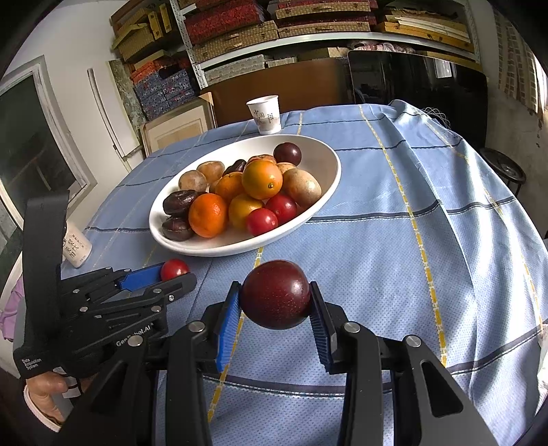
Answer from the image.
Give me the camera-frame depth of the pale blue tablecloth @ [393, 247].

17.4 cm

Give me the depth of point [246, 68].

100.4 cm

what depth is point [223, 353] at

7.0 cm

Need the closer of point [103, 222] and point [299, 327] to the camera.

point [299, 327]

